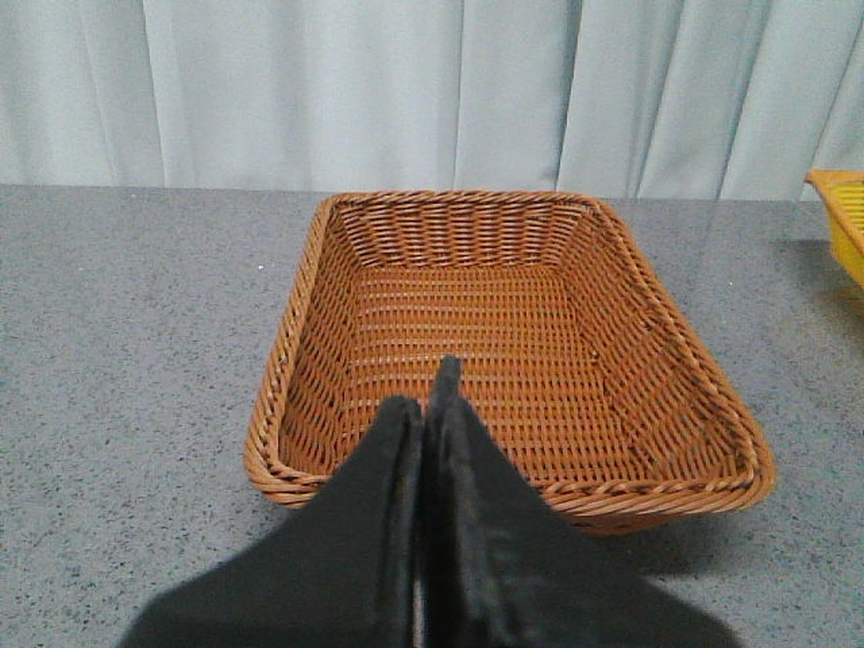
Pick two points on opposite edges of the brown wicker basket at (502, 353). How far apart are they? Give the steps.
True size ≈ 24.5 cm
Edges: (277, 338), (721, 373)
Size in the image = √((721 − 277)² + (373 − 338)²) = 445 px
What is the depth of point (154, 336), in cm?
48.7
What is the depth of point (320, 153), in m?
0.72
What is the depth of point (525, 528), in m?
0.07
